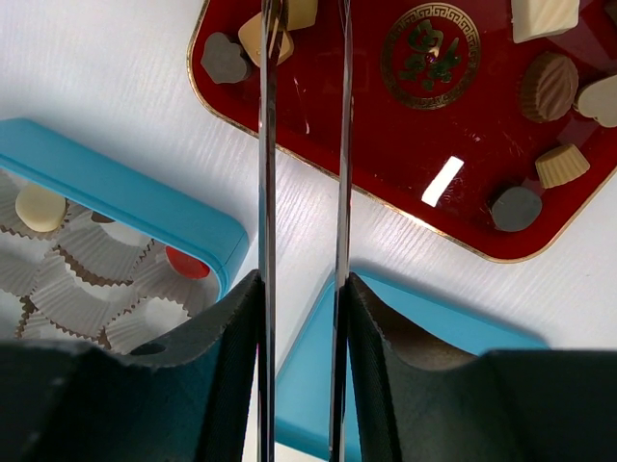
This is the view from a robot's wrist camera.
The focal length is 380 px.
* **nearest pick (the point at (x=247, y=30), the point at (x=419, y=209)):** the point at (x=247, y=30)
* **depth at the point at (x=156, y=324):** 294 millimetres
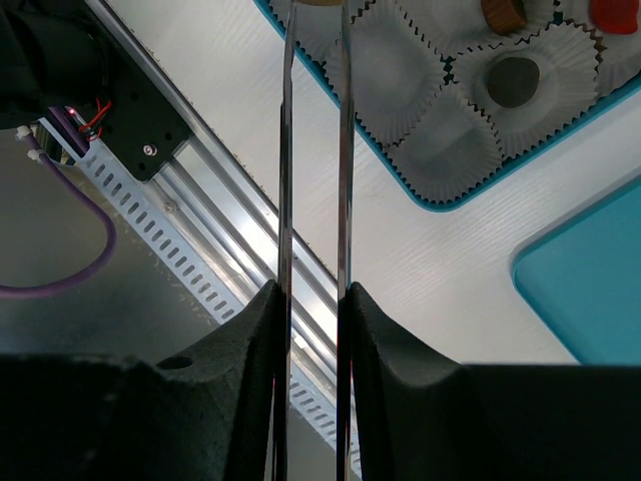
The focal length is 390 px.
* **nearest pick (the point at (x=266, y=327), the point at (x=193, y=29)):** the point at (x=266, y=327)
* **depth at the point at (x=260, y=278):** 356 millimetres
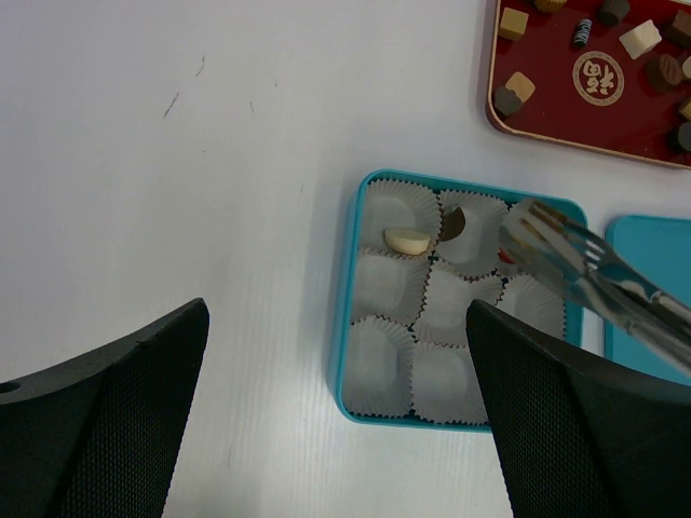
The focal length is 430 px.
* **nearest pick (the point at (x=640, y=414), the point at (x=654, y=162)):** the point at (x=640, y=414)
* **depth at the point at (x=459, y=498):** 351 millimetres
